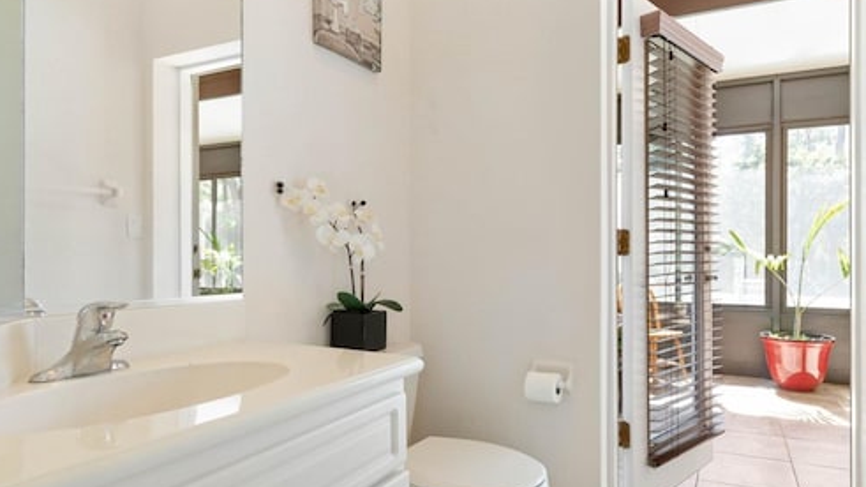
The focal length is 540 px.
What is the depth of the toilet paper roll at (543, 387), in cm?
185.4
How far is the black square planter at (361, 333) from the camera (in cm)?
167.4
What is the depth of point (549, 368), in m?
1.91
